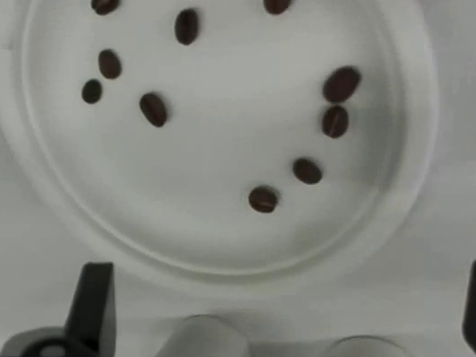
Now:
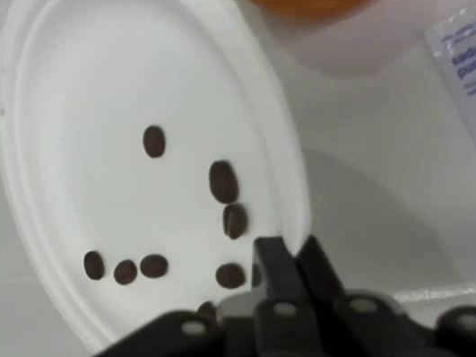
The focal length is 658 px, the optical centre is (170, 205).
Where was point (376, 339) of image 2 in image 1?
on the gripper
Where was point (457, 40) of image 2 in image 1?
out of view
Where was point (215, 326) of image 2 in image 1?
on the gripper
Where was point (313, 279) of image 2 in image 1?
on the gripper
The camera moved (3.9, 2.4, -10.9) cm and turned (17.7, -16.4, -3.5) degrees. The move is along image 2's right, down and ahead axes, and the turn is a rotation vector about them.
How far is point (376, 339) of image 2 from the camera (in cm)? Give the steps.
Match in image 1: it moves with the camera, so can't triangulate
Depth by eye ≈ 11.7 cm
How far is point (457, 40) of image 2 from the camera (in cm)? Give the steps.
Match in image 1: out of view, so can't triangulate
Depth by eye ≈ 24.3 cm
